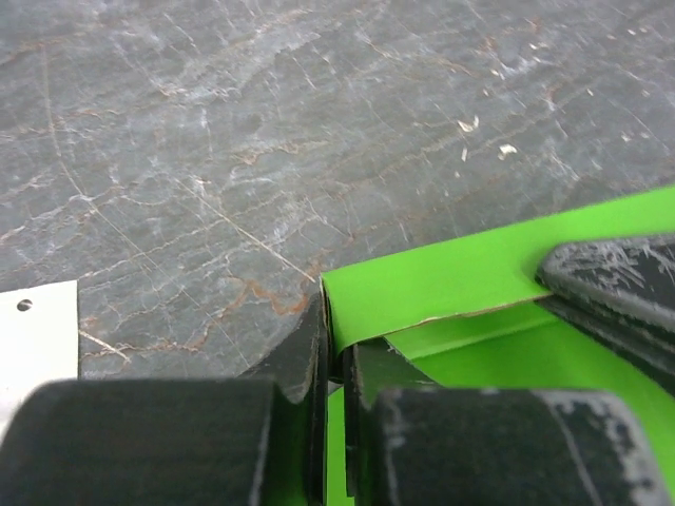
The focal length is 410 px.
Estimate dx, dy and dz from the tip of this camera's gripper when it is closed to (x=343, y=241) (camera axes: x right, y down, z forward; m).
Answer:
(0.002, -0.025, 0.050)

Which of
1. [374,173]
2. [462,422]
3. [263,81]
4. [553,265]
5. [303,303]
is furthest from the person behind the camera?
[263,81]

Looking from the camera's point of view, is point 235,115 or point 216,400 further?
point 235,115

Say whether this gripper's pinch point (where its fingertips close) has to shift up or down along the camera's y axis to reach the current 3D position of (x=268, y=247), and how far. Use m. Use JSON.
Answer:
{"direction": "up", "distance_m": 0.023}

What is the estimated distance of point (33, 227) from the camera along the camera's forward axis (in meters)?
0.20

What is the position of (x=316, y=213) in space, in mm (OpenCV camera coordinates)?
(-13, -20, 204)

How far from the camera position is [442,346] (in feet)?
0.59

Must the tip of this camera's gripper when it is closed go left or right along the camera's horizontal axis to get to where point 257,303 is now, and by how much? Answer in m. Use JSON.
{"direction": "left", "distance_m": 0.037}

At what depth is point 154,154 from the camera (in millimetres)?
218

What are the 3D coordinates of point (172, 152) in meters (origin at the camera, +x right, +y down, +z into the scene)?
(-0.091, -0.054, 0.218)

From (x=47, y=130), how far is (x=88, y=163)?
35mm

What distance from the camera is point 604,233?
110 mm

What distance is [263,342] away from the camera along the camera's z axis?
0.601 feet

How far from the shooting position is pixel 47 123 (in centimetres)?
22.6

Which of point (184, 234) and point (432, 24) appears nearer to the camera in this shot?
point (184, 234)

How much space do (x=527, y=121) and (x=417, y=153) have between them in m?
0.06

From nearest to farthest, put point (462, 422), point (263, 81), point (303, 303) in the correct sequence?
point (462, 422)
point (303, 303)
point (263, 81)

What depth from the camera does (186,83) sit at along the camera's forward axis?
23.4cm

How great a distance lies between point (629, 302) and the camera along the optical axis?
0.09 meters

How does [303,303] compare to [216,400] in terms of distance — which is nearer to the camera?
[216,400]

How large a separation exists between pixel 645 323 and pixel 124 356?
190 millimetres

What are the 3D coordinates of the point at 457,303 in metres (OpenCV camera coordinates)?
(0.029, 0.012, 0.104)

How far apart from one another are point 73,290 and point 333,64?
180 mm

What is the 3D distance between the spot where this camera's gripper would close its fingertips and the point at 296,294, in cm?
4.6

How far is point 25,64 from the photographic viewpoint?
0.24 m

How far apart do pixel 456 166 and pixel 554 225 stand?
0.348ft

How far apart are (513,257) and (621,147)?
0.16 m
